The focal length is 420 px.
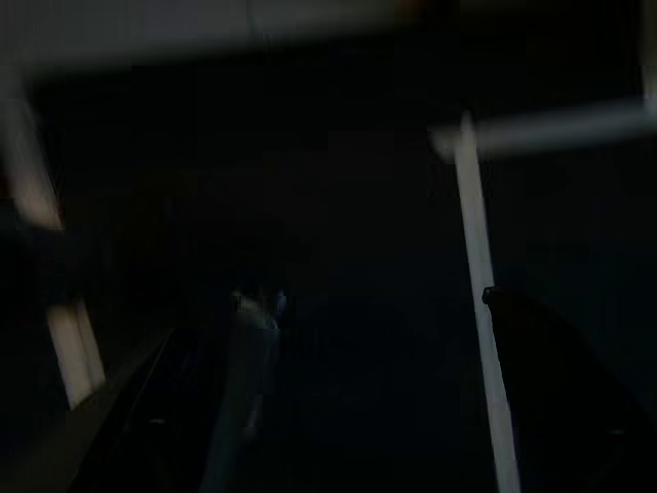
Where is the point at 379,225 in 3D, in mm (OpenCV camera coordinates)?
(86, -30, 670)

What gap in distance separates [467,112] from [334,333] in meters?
0.415

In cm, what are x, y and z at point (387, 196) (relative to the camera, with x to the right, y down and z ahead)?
(9.9, -7.6, 66.9)

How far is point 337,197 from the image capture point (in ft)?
2.177

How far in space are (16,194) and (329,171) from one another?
48.6 cm

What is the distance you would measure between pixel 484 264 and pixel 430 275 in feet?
0.289

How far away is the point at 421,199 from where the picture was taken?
2.210 ft

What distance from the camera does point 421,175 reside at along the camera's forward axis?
2.202 ft

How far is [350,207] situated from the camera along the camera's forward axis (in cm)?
66.6

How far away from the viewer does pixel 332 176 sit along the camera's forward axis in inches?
26.05

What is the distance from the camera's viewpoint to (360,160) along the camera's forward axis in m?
0.663

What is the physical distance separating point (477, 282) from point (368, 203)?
0.724 ft

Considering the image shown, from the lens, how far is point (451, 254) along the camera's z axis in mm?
672

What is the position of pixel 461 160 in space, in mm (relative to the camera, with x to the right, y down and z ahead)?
(220, -135, 670)

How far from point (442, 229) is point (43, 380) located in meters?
0.673

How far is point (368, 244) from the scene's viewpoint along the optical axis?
0.669 metres

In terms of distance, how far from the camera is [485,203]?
675 mm

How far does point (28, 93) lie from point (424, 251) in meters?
0.667
